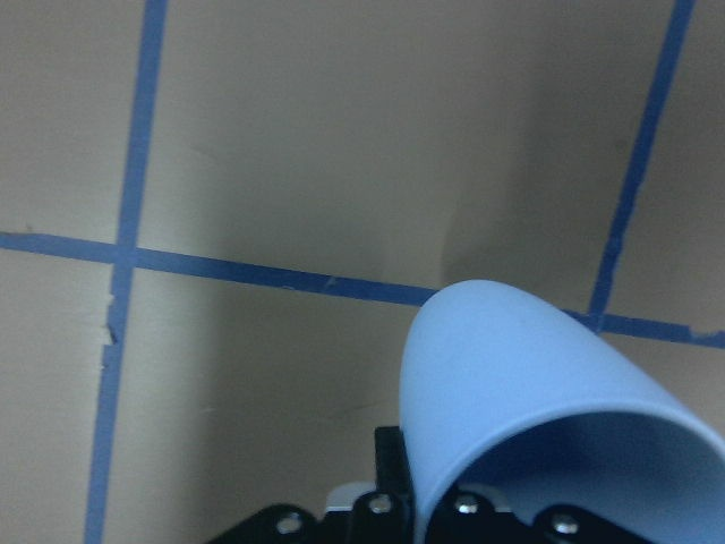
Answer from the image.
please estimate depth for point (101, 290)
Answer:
0.258 m
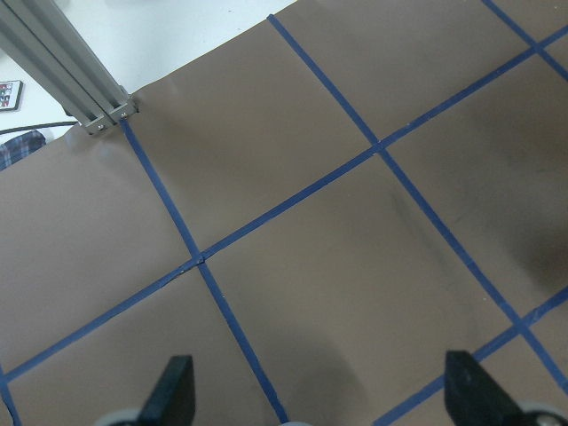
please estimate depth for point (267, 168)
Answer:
0.483 m
